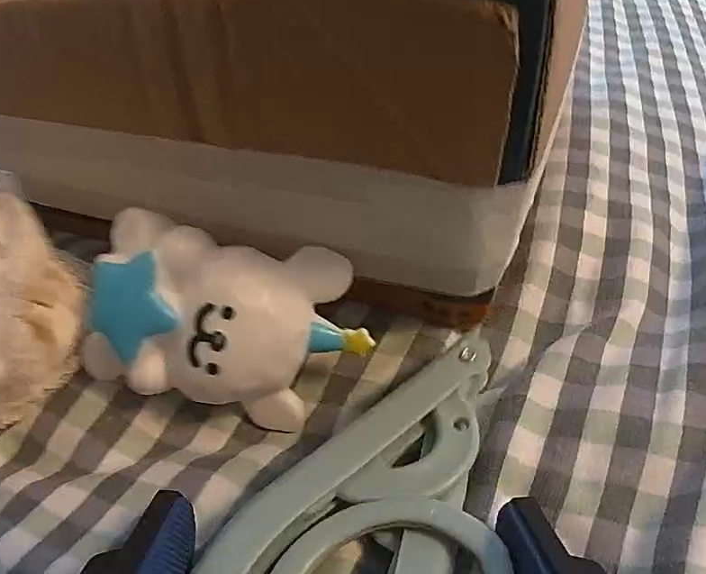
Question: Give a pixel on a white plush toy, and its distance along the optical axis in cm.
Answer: (221,321), 13.7 cm

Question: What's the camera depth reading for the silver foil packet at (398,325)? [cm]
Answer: I can't find the silver foil packet in this picture.

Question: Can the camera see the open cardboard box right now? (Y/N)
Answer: Y.

